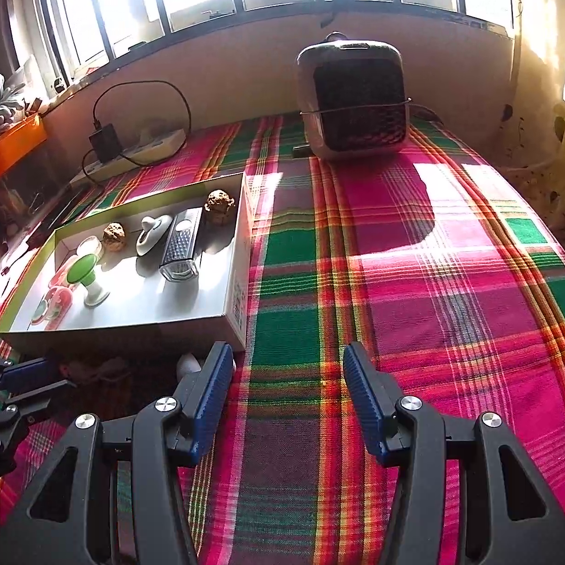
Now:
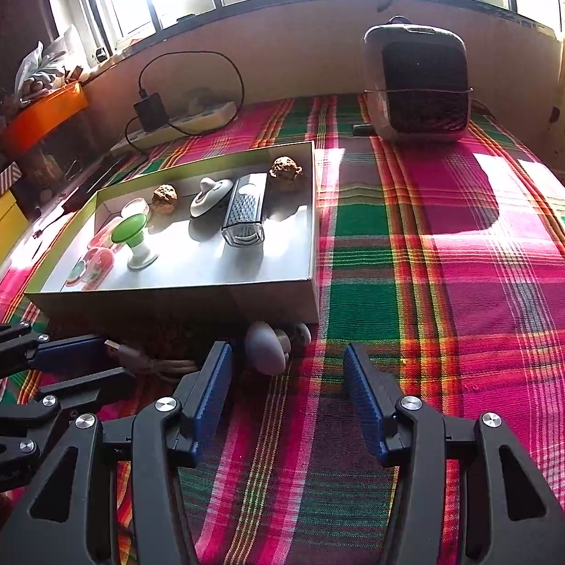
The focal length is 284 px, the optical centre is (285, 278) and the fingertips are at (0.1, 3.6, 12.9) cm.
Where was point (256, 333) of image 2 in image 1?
[184, 365]
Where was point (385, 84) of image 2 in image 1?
[318, 105]
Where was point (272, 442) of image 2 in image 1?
[208, 460]
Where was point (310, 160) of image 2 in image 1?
[240, 192]
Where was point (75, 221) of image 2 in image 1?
[37, 260]
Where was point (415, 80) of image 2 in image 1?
[349, 98]
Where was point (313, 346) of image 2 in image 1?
[239, 373]
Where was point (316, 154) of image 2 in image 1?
[253, 181]
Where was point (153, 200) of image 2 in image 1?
[104, 238]
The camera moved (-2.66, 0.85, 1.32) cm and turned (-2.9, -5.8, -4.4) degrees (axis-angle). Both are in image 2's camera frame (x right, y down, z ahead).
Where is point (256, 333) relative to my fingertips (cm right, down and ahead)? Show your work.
In image 1: (184, 365)
Lens distortion: too large to triangulate
Depth by eye ≈ 12.1 cm
Right of the camera = (x - centre x) · depth / focal length = (256 - 285) · 12.1 / 284 = -1.2 cm
Down from the camera = (y - centre y) · depth / focal length = (333 - 278) · 12.1 / 284 = 2.3 cm
Offset = (right, down, depth) - fingertips = (-1.2, 2.3, 12.1) - (0.1, 3.6, 12.9) = (-1.3, -1.3, -0.8) cm
Between the fingers? maybe
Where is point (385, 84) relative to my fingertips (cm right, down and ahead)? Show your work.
In image 1: (318, 105)
Lens distortion: too large to triangulate
Depth by eye ≈ 21.1 cm
Right of the camera ≈ 9.5 cm
Down from the camera ≈ -18.5 cm
Offset = (right, down, depth) - fingertips = (9.5, -18.5, 21.1) - (0.1, 3.6, 12.9) = (9.4, -22.1, 8.2) cm
Between the fingers? no
